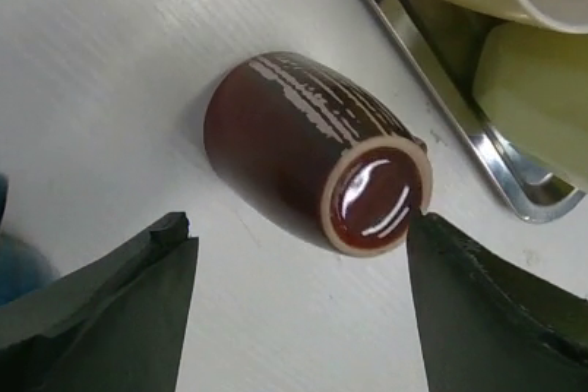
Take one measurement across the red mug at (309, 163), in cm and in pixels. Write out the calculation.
Actual size ≈ 5.5 cm
Edges: (271, 218), (363, 89)
Apparent size = √((363 - 271)² + (218 - 89)²) = 158 px
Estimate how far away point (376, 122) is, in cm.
18.0
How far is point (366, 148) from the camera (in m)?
0.173
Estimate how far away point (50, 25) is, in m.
0.203
